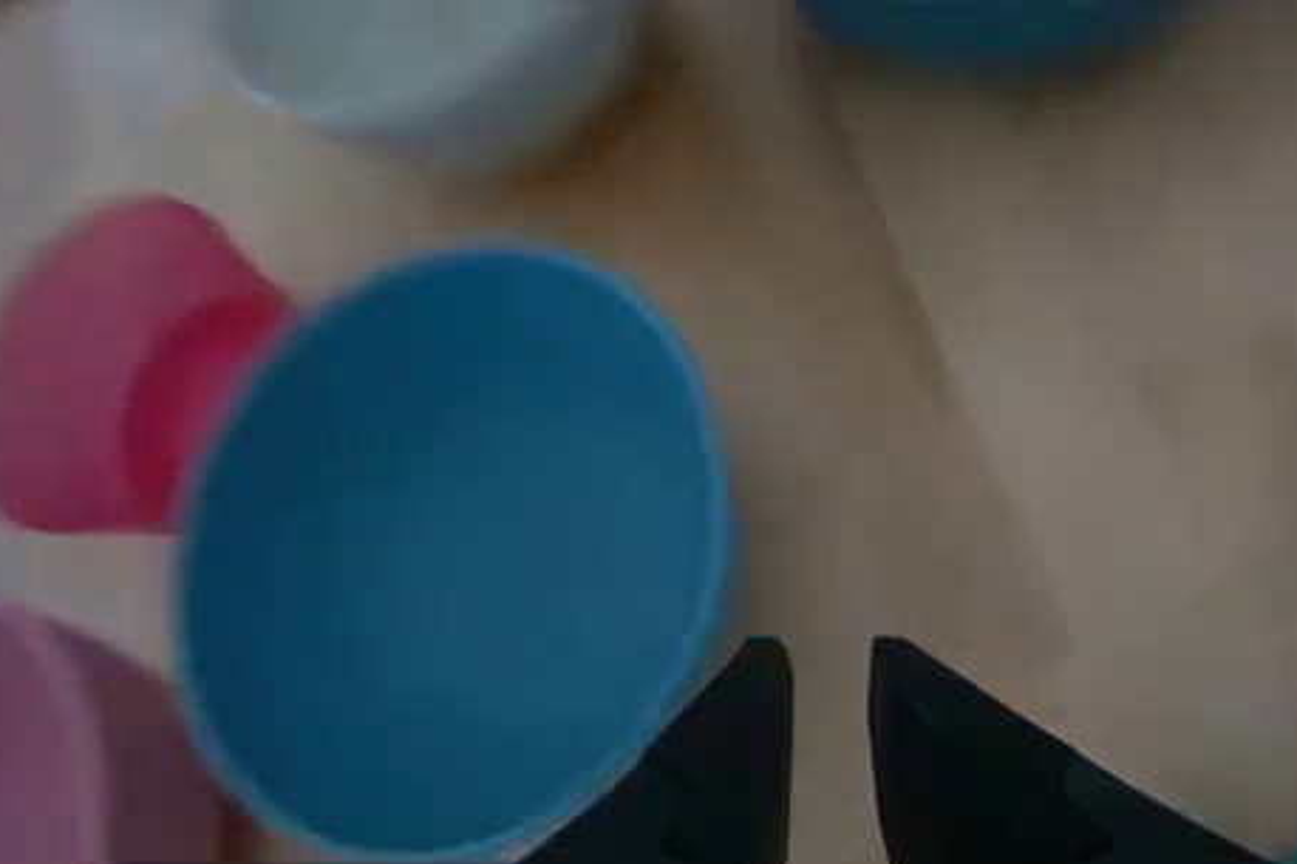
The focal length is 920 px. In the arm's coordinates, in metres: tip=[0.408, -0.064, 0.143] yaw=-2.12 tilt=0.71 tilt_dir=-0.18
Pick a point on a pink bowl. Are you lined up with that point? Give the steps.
Pink bowl: at (24, 774)
Spot straight below the gripper: (960, 752)
Offset right in the image ≈ -0.302 m
Offset up in the image ≈ -0.004 m
Image right, in the arm's axes = (cos(yaw), sin(yaw)) = (cos(-2.12), sin(-2.12)) = (-0.522, -0.853)
Image up, in the arm's axes = (-sin(yaw), cos(yaw)) = (0.853, -0.522)
Move = offset right · image right + offset up · image up = -0.302 · (-0.522, -0.853) + (-0.004) · (0.853, -0.522) = (0.154, 0.260) m
New position = tip + move = (0.408, -0.064) + (0.154, 0.260) = (0.562, 0.196) m
Length of the move = √(0.154² + 0.260²) = 0.302 m
Lined up (within 0.02 m)? 0.302 ≥ 0.02, so no
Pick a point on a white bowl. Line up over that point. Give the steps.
White bowl: at (457, 83)
Spot straight below the gripper: (960, 752)
Offset right in the image ≈ -0.116 m
Offset up in the image ≈ 0.175 m
Image right, in the arm's axes = (cos(yaw), sin(yaw)) = (cos(-2.12), sin(-2.12)) = (-0.522, -0.853)
Image up, in the arm's axes = (-sin(yaw), cos(yaw)) = (0.853, -0.522)
Move = offset right · image right + offset up · image up = -0.116 · (-0.522, -0.853) + 0.175 · (0.853, -0.522) = (0.210, 0.008) m
New position = tip + move = (0.408, -0.064) + (0.210, 0.008) = (0.618, -0.056) m
Length of the move = √(0.210² + 0.008²) = 0.210 m
Lined up before moving (within 0.02 m)? 0.210 ≥ 0.02, so no
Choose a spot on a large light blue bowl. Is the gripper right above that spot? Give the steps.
Large light blue bowl: at (457, 565)
Spot straight below the gripper: (960, 752)
Offset right in the image ≈ -0.144 m
Offset up in the image ≈ 0.056 m
Image right, in the arm's axes = (cos(yaw), sin(yaw)) = (cos(-2.12), sin(-2.12)) = (-0.522, -0.853)
Image up, in the arm's axes = (-sin(yaw), cos(yaw)) = (0.853, -0.522)
Move = offset right · image right + offset up · image up = -0.144 · (-0.522, -0.853) + 0.056 · (0.853, -0.522) = (0.123, 0.094) m
New position = tip + move = (0.408, -0.064) + (0.123, 0.094) = (0.531, 0.030) m
Length of the move = √(0.123² + 0.094²) = 0.155 m
Lined up (within 0.02 m)? 0.155 ≥ 0.02, so no
